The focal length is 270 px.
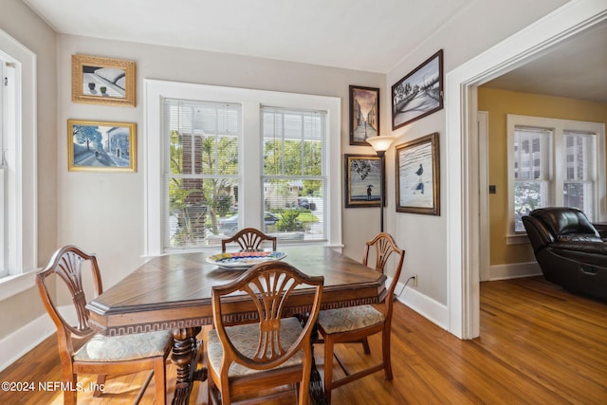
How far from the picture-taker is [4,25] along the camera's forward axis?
197 centimetres

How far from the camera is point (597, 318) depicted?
262cm

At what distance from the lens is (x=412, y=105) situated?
2.94m

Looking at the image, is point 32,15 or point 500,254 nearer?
point 32,15

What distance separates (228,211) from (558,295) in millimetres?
4069

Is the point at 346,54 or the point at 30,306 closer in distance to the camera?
the point at 30,306

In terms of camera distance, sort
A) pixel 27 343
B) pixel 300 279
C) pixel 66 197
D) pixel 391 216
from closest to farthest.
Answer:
pixel 300 279, pixel 27 343, pixel 66 197, pixel 391 216

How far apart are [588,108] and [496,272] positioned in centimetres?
306

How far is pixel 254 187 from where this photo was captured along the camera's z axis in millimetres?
3002

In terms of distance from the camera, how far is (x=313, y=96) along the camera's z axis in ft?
10.3

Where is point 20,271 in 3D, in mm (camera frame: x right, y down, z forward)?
(-2254, 551, 2137)

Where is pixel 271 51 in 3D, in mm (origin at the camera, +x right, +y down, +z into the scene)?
(-342, -1625, 2893)

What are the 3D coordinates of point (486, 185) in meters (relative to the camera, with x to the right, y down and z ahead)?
(2.54, -0.24, 3.74)

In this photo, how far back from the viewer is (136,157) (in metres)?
2.70

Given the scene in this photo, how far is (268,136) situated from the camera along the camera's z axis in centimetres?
308

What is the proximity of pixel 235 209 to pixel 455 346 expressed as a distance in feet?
7.94

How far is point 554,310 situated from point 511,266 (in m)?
1.23

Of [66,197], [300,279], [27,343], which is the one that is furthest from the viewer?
[66,197]

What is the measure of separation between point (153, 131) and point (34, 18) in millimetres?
1204

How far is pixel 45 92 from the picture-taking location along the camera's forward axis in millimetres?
2373

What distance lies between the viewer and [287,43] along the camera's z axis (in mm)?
2740

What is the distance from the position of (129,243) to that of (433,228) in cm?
306

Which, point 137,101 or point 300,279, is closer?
point 300,279
